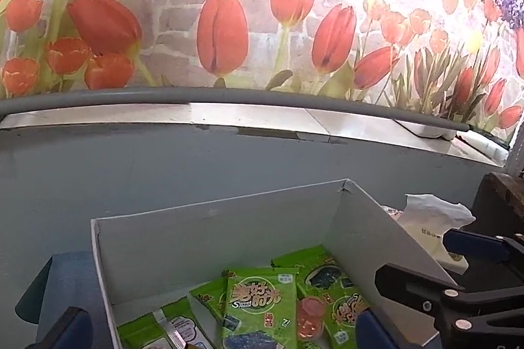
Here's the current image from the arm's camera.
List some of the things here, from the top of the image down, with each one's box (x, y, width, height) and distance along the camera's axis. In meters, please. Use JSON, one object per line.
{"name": "green snack packet", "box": [190, 277, 37, 46], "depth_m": 0.329}
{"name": "red jelly cup", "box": [297, 296, 30, 24], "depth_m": 0.292}

